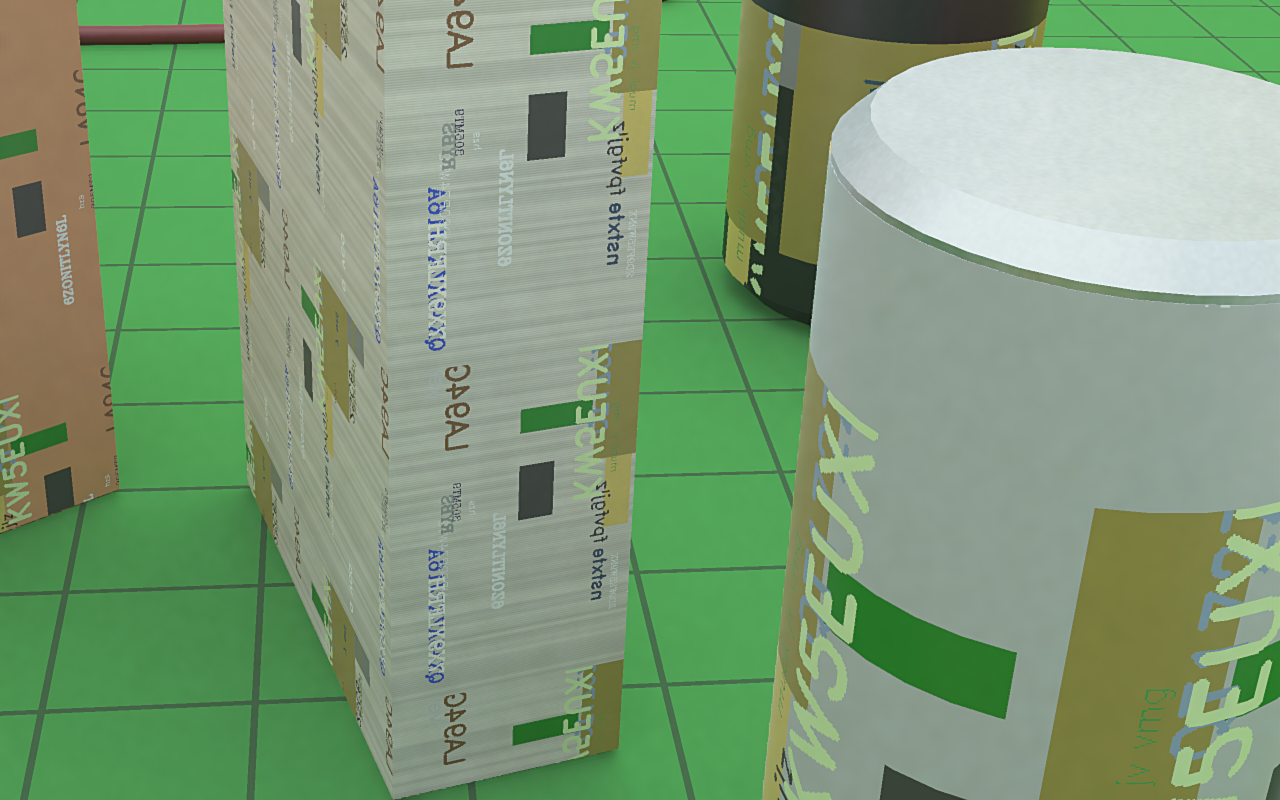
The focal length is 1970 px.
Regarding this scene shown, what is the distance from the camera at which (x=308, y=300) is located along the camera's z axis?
0.30 meters

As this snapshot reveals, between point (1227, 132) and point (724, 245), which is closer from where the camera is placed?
point (1227, 132)

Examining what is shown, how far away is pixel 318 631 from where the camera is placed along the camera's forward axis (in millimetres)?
332

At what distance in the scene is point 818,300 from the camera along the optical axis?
0.23 metres

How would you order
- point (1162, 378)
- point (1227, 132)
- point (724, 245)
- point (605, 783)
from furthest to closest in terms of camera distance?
point (724, 245) → point (605, 783) → point (1227, 132) → point (1162, 378)

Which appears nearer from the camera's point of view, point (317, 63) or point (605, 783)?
point (317, 63)

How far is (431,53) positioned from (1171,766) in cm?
12.2

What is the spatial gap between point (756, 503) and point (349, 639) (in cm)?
9.9

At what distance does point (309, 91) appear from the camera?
281mm

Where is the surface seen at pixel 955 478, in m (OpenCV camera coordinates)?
(0.034, 0.008, 0.210)

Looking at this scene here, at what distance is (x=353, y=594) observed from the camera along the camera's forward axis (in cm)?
30.3

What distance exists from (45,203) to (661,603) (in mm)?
126

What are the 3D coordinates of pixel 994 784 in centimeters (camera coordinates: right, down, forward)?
(4.0, 4.4, 22.4)

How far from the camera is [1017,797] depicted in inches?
8.83

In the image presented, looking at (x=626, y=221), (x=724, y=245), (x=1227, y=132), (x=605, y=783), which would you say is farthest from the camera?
(x=724, y=245)

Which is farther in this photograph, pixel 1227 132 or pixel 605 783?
pixel 605 783

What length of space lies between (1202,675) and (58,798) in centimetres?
17.1

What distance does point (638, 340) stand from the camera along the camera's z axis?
0.28m

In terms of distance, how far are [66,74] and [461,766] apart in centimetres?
13.3

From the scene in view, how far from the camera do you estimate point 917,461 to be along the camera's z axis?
0.21 meters

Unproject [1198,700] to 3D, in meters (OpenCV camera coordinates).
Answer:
(0.062, 0.033, 0.218)

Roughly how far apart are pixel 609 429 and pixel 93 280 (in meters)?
0.12

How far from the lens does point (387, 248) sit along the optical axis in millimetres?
254
